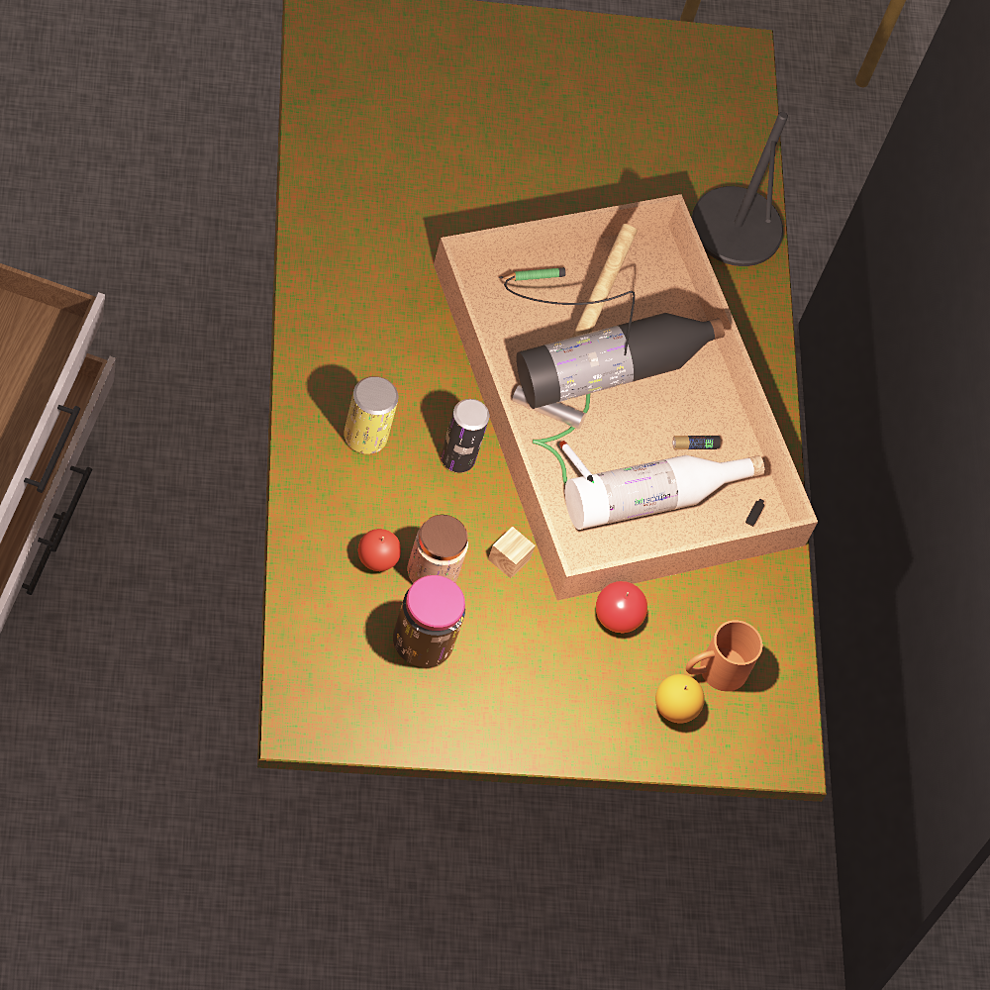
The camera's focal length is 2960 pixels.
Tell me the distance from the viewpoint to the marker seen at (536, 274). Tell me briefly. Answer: Roughly 4.58 meters.
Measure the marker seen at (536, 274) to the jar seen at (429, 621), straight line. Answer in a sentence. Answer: It's about 0.71 meters.
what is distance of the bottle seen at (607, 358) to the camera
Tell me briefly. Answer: About 4.38 meters.
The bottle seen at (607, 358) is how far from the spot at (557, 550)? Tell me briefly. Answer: Straight line: 0.31 meters.
